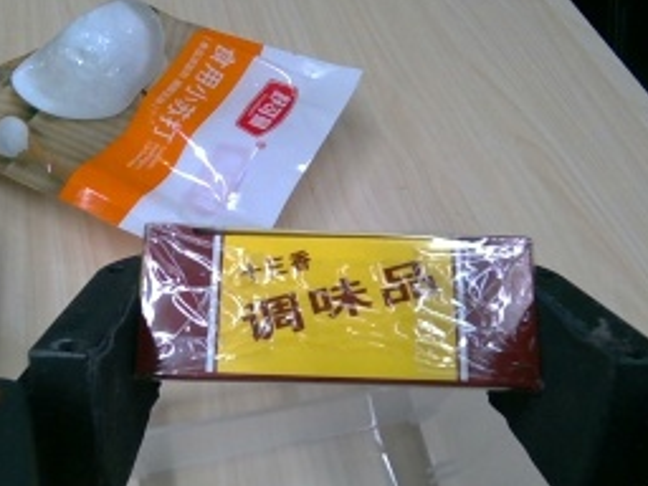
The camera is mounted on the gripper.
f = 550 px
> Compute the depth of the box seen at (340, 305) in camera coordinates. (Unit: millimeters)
78 mm
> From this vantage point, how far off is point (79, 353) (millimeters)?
62 mm
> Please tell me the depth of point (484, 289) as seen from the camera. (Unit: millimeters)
81 mm
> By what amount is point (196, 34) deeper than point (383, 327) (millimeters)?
233 mm
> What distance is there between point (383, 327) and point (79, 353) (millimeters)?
40 mm
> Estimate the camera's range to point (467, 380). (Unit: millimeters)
78 mm
